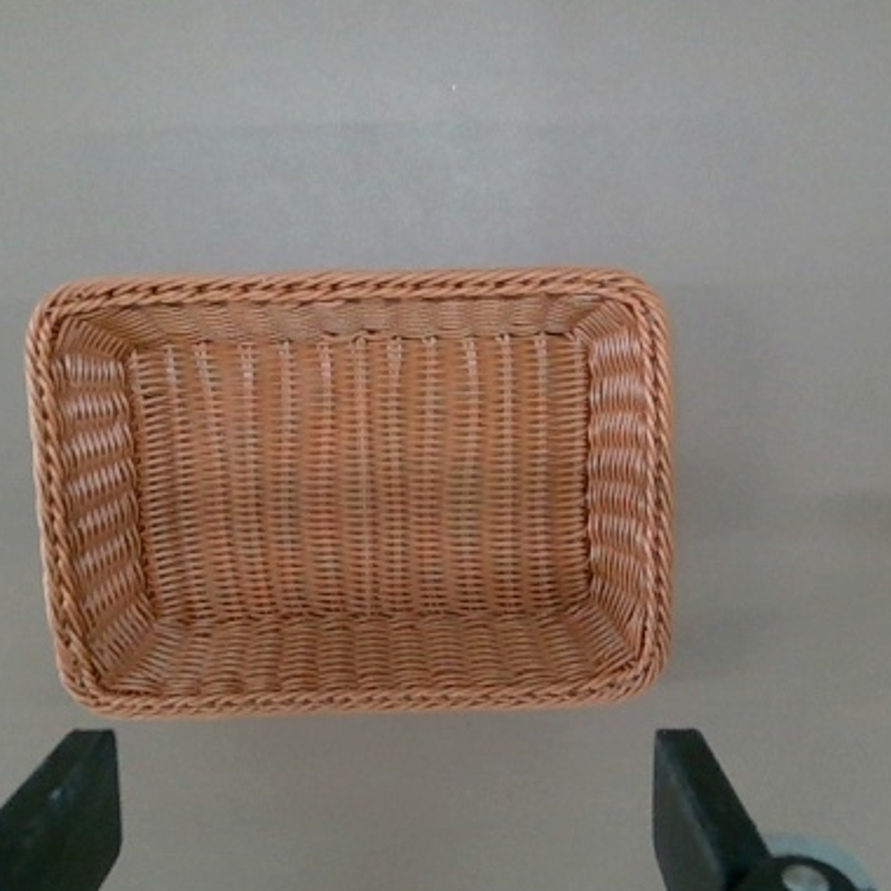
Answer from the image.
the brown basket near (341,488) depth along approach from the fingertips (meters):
0.384
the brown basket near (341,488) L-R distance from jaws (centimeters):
5.3 to the left
